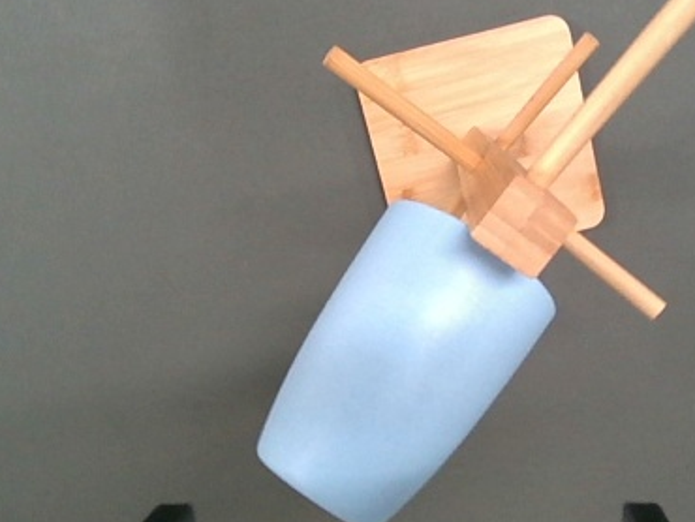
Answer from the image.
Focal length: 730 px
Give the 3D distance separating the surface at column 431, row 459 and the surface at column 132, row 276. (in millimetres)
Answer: 408 mm
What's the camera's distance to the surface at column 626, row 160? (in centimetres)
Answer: Close to 54.3 cm.
